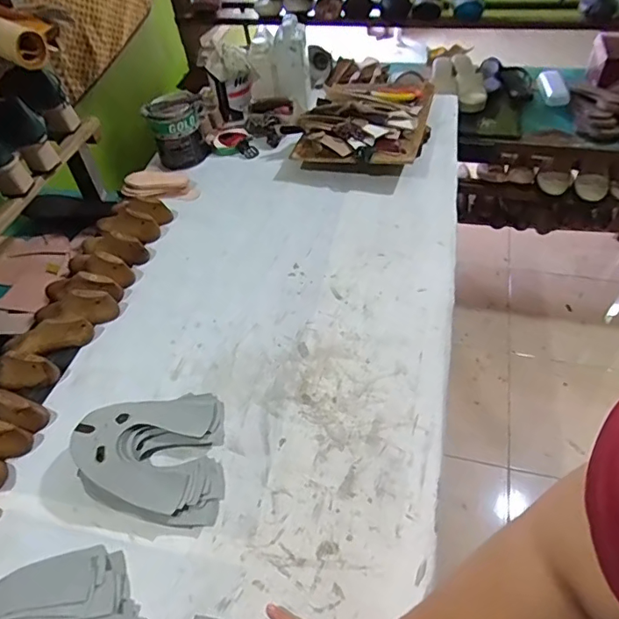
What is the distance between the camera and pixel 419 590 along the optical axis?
0.550 metres

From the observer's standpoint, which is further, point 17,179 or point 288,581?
point 17,179

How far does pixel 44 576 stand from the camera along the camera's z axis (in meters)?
0.557

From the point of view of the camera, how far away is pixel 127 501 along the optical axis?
0.615 metres

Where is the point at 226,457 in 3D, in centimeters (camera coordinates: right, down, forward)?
(-11.1, 19.9, 67.6)

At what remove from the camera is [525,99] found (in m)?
1.563

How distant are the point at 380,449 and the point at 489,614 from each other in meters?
0.289

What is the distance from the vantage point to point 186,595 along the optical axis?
56.2 centimetres

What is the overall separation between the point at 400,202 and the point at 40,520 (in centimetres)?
80.3

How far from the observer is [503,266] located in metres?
2.020

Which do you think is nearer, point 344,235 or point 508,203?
point 344,235

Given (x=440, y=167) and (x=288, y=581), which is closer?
(x=288, y=581)

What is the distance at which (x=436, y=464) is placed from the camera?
645 millimetres

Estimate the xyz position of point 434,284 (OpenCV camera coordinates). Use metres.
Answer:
(0.213, -0.043, 0.857)

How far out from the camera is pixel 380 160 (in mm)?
1010

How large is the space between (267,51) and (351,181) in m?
0.424

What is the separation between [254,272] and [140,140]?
3.828 feet

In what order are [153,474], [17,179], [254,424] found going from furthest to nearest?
[17,179]
[254,424]
[153,474]

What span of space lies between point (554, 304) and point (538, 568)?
1.689 m

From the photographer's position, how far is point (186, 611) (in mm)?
552

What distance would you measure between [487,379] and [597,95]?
2.978 ft

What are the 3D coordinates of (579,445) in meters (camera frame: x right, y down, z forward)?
(0.787, 0.398, 1.466)

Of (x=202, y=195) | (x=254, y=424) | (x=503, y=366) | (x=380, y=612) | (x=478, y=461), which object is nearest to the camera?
(x=380, y=612)
